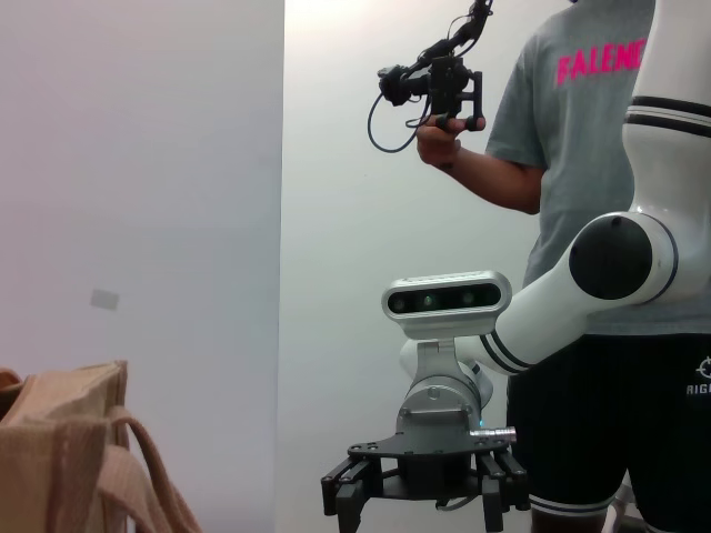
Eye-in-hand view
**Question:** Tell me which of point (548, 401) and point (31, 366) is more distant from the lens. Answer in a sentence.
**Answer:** Of the pair point (548, 401) and point (31, 366), the one farther out is point (548, 401).

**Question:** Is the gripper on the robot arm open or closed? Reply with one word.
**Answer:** Open

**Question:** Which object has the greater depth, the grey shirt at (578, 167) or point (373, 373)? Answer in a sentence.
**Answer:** Of the grey shirt at (578, 167) and point (373, 373), the one sitting further away is point (373, 373).

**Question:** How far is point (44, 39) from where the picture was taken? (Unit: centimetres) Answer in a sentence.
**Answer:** The depth of point (44, 39) is 83.0 centimetres.

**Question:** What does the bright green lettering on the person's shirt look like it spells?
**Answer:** The lettering on the shirt is pink, not green, and looks like it starts with "BALENC".

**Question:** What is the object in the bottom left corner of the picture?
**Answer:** A tan fabric bag with handles

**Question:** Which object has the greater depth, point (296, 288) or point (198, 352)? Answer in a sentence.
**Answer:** Between point (296, 288) and point (198, 352), the more distant from the lens is point (296, 288).

